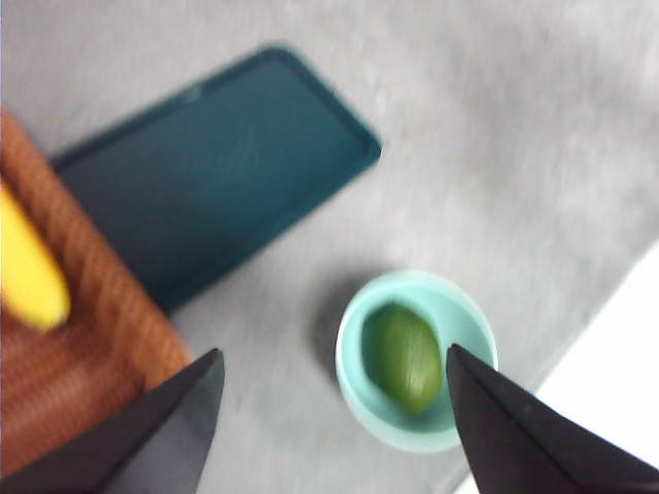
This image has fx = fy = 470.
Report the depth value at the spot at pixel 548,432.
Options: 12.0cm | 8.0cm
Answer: 8.0cm
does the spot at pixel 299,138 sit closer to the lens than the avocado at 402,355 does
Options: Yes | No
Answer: No
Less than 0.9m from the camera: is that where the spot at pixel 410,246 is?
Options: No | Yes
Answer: Yes
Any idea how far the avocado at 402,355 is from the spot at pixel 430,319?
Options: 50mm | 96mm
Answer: 50mm
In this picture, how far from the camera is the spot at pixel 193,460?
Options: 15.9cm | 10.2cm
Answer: 10.2cm
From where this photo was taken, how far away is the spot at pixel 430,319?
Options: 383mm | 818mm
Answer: 383mm
